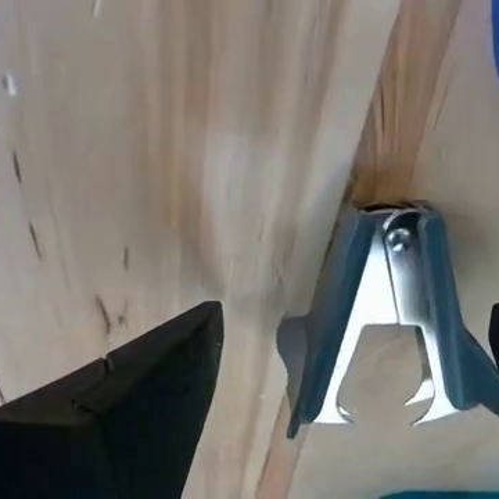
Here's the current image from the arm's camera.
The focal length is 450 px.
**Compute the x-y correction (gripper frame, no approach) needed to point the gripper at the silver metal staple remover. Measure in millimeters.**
5 to the right; 17 up

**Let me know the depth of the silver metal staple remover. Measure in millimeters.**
95

